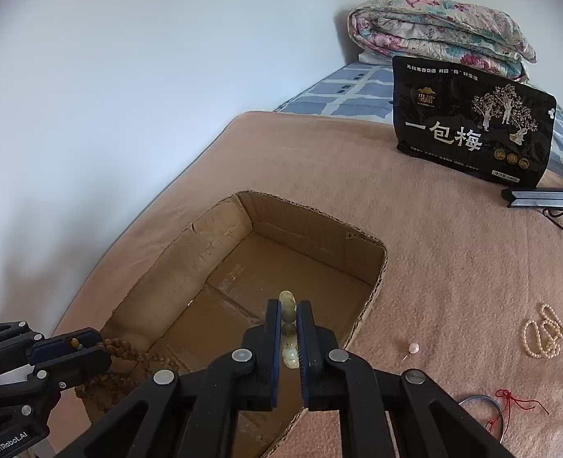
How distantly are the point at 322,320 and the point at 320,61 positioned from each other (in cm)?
84.0

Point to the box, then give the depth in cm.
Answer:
(184,259), 23.7 cm

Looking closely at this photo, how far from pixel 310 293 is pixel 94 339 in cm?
18.2

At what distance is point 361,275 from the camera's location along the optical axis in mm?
212

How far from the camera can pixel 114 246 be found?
13.78 inches

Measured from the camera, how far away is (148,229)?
14.02 inches

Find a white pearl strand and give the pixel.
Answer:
(544, 334)

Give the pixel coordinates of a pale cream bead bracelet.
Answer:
(288, 312)

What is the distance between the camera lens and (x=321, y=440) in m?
0.137

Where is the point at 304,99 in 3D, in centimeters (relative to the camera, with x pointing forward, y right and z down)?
(61.9, 6.3, -35.4)

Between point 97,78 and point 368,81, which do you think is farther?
point 368,81

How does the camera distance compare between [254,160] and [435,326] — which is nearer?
[435,326]

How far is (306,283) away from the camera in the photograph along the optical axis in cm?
23.0

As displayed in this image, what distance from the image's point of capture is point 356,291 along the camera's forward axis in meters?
0.212

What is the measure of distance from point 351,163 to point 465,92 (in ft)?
0.652

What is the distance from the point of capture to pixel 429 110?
0.267 meters

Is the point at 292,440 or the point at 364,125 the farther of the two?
the point at 364,125

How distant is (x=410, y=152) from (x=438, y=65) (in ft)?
0.478

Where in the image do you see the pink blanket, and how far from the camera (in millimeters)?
(424,242), 232 millimeters

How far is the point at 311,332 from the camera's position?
0.093 meters

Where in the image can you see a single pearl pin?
(413, 348)

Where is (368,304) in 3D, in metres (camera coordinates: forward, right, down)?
(0.141, 0.053, 0.046)
